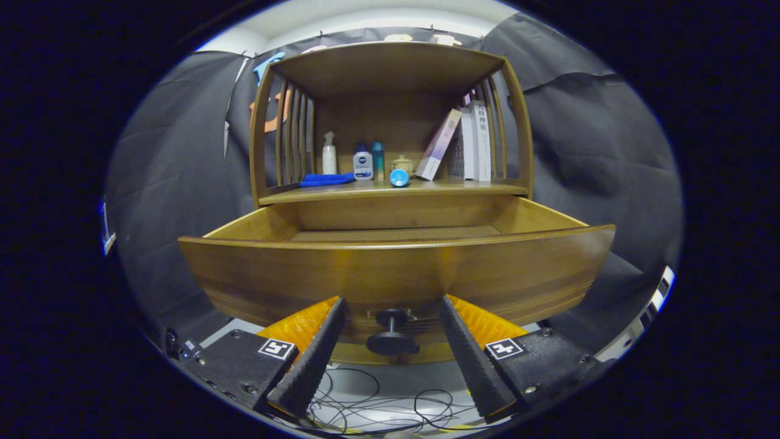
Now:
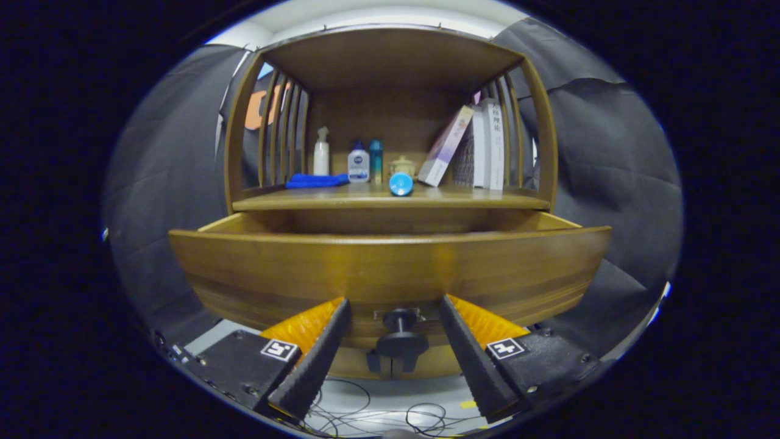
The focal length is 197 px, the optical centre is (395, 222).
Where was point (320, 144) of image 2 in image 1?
[328, 147]
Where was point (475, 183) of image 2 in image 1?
[466, 176]
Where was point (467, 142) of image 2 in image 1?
[458, 140]
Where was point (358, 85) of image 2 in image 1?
[358, 92]
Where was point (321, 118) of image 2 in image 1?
[326, 123]
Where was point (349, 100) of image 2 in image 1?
[351, 106]
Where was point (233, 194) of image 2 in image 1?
[259, 192]
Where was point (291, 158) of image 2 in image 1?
[302, 159]
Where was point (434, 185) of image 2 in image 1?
[429, 179]
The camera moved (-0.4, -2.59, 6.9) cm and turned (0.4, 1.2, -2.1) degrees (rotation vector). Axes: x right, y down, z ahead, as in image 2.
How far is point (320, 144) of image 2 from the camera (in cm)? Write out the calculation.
Match in image 1: (328, 147)
Lens distortion: too large to triangulate
Depth ≈ 50.0 cm
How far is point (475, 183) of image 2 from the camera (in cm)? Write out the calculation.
Match in image 1: (466, 176)
Lens distortion: too large to triangulate
Depth ≈ 44.4 cm
